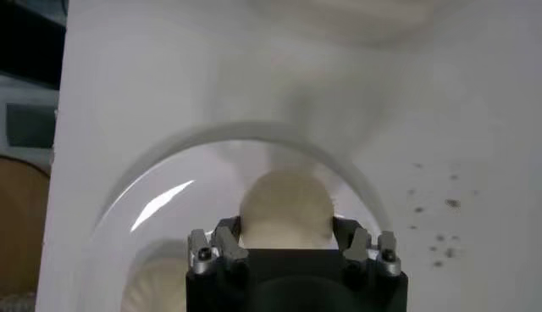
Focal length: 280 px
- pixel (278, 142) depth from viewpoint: 32.9 cm.
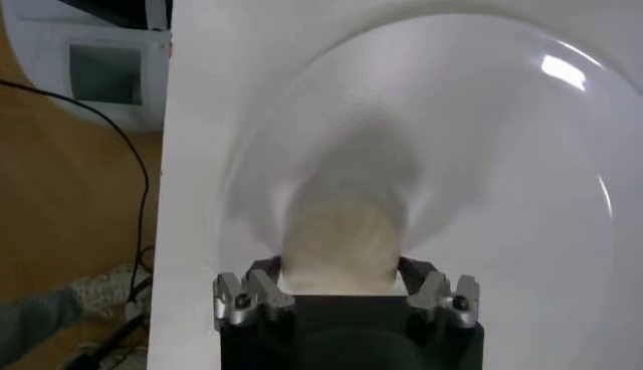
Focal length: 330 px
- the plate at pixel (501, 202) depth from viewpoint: 23.6 cm.
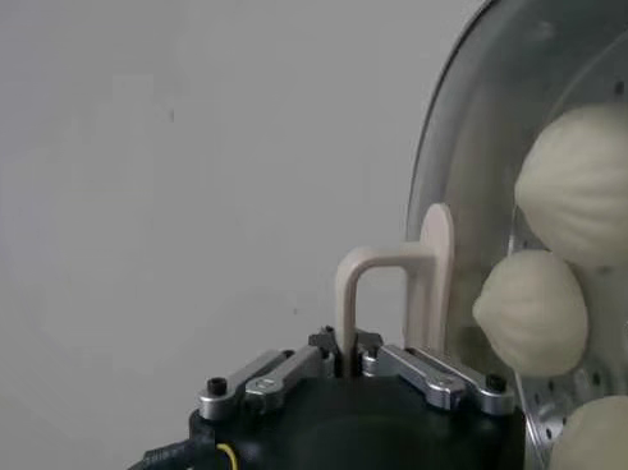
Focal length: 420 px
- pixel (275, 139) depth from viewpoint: 48.1 cm.
